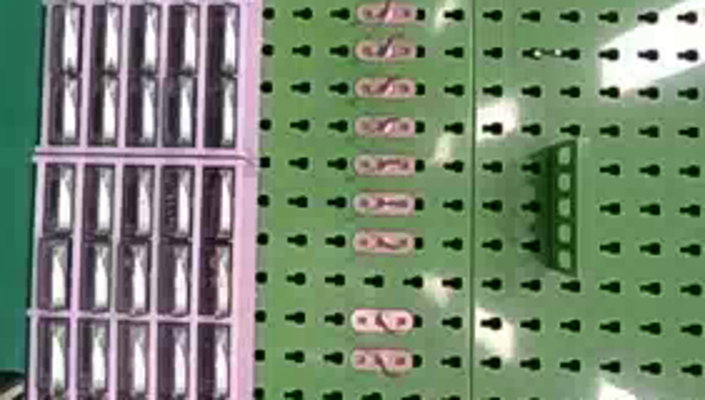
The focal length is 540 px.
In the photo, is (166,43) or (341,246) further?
(341,246)

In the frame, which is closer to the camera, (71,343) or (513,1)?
(71,343)

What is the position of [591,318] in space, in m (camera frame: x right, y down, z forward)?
(0.295, 0.148, 0.722)

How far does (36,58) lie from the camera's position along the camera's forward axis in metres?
0.53

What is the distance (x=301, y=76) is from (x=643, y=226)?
474 millimetres

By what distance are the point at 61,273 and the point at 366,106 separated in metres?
0.41

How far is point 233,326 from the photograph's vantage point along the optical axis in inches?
21.50

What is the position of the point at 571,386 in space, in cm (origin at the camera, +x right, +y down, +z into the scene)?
(26.9, 23.1, 71.9)

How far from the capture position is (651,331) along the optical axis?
0.74m

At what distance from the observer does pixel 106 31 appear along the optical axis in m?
0.54

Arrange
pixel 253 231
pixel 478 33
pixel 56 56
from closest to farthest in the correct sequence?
pixel 56 56, pixel 253 231, pixel 478 33

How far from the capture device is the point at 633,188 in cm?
72.7

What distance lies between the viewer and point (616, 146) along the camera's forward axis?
0.73 metres

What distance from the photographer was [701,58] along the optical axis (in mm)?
734

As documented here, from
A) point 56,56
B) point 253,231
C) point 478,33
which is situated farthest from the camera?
point 478,33

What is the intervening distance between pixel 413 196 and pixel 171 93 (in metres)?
0.33

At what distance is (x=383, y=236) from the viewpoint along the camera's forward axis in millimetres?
707

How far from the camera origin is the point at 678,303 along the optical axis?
72.9cm

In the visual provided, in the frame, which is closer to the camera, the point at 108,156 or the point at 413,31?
the point at 108,156

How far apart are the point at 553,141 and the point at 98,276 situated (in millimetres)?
570

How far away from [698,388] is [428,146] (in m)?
0.45

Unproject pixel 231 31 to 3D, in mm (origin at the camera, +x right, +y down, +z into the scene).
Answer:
(-126, -175, 542)

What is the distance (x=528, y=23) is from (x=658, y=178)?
0.26 meters
